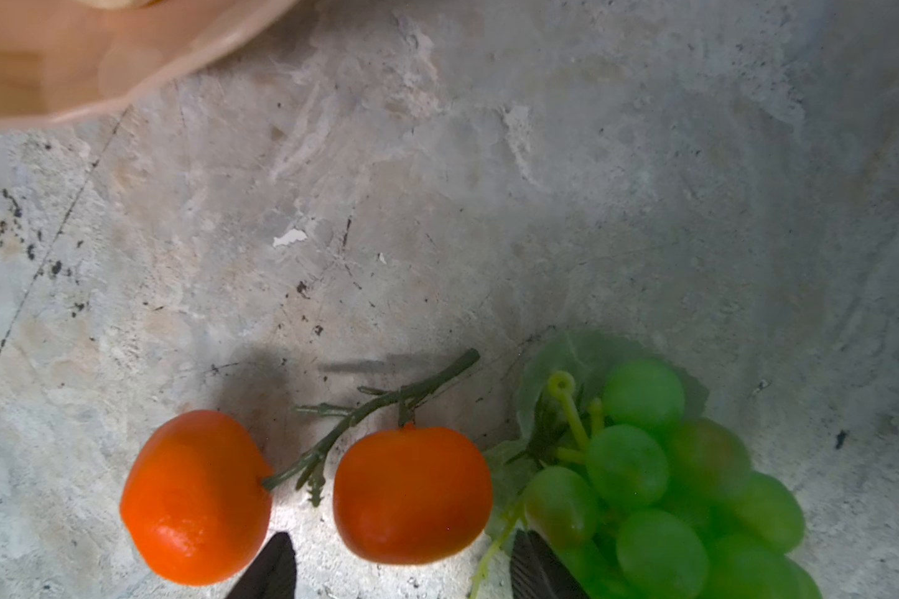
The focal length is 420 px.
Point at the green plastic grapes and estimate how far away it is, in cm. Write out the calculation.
Pixel: (660, 517)
Endpoints: (633, 585), (691, 527)
Span in pixels = sqrt((691 - 633)^2 + (585 - 527)^2) = 82 px
Physical span: about 1.7 cm
Depth = focal length * physical span / span in pixels = 420 * 1.7 / 82 = 8.7 cm
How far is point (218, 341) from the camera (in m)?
0.143
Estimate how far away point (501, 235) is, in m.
0.134
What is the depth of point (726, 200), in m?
0.128
